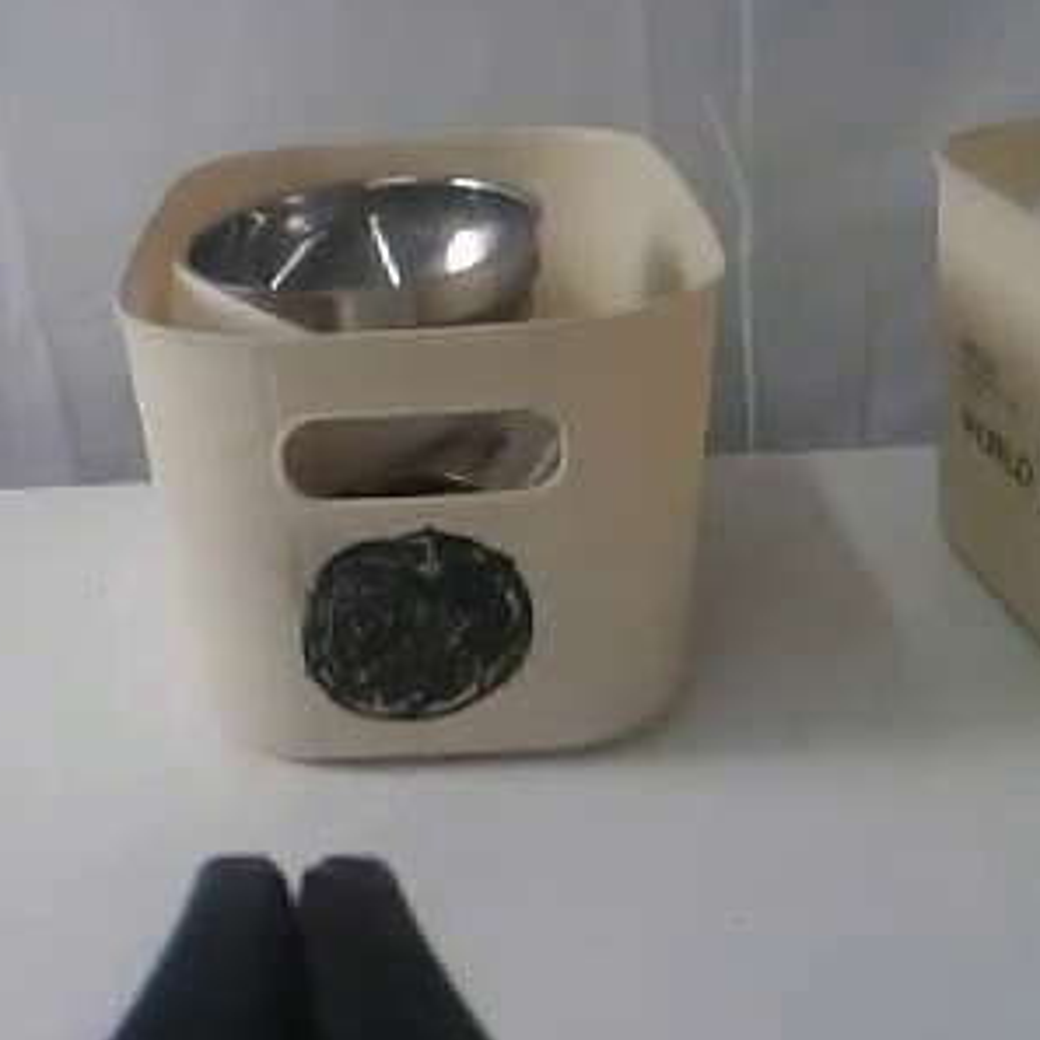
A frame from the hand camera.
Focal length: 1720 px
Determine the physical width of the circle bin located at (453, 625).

15.5 centimetres.

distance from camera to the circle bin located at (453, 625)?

49.4 centimetres.

